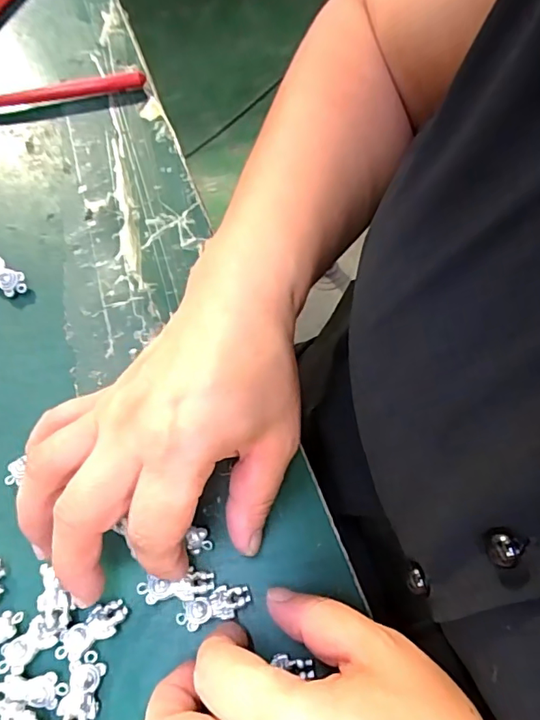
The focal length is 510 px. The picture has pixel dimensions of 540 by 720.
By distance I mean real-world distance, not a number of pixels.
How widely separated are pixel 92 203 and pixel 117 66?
113mm

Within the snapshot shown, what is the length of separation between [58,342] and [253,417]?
0.138m

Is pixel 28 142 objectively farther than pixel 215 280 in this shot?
Yes

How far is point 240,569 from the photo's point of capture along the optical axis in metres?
0.220

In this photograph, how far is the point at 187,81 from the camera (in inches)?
56.27

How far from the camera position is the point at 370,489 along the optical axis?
23.5 centimetres

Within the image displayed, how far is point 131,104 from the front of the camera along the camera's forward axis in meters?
0.354

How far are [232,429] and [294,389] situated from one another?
36 millimetres

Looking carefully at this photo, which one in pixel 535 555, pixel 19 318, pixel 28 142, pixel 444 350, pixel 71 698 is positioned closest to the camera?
pixel 535 555

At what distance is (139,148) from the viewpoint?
0.336 m

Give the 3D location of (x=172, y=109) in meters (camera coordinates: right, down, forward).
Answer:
(-0.251, -0.625, 1.418)

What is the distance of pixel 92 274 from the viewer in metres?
0.294

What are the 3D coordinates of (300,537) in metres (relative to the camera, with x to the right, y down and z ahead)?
(0.014, 0.084, 0.228)

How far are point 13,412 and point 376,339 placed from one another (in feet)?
0.607

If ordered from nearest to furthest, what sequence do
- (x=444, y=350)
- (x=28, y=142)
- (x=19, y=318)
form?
1. (x=444, y=350)
2. (x=19, y=318)
3. (x=28, y=142)

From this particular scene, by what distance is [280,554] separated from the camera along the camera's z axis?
224 millimetres

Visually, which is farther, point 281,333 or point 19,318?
point 19,318

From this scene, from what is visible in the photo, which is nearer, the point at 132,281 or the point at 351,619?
the point at 351,619

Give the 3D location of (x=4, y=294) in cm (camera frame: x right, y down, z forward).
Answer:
(-14.5, -3.3, 28.3)

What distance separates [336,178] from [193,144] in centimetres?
130.0

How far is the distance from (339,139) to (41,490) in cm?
21.3

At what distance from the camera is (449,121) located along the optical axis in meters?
0.184

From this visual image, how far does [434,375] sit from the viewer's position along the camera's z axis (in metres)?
0.166
